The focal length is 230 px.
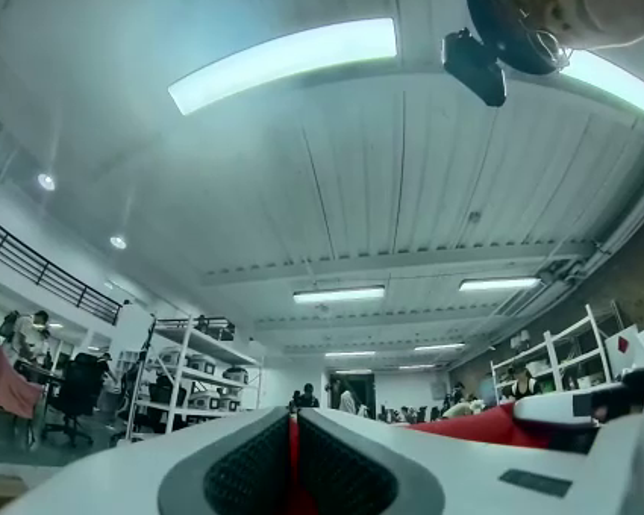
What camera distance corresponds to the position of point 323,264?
286.4 cm

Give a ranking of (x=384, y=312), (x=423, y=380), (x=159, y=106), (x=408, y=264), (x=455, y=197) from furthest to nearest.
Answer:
(x=423, y=380) > (x=384, y=312) > (x=408, y=264) > (x=455, y=197) > (x=159, y=106)

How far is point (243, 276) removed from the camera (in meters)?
2.938

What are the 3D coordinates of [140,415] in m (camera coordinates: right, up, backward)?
(-2.651, -2.275, -2.215)

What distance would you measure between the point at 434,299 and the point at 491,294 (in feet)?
3.739

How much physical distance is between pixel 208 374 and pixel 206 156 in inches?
88.12

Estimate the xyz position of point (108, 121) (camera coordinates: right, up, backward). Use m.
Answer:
(-1.620, 1.174, -1.262)

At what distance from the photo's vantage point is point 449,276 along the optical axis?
324.4cm

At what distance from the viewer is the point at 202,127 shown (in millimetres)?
1504

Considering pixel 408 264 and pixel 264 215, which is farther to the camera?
pixel 408 264

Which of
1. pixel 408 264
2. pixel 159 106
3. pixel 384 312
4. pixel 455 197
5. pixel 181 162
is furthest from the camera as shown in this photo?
pixel 384 312

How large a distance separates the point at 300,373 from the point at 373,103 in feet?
18.455

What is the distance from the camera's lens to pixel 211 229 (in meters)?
2.373

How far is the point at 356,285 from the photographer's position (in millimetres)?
3422

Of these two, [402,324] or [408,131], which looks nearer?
[408,131]

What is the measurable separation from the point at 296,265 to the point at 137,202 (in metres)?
1.983

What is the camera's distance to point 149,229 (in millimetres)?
2262

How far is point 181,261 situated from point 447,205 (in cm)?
323.1

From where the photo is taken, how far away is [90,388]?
164.6 centimetres

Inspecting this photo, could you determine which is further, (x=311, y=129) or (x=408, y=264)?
(x=408, y=264)

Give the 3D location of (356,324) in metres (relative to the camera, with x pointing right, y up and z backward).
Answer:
(0.686, -1.275, -4.254)

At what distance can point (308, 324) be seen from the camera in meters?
4.388

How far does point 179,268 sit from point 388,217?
8.702 feet
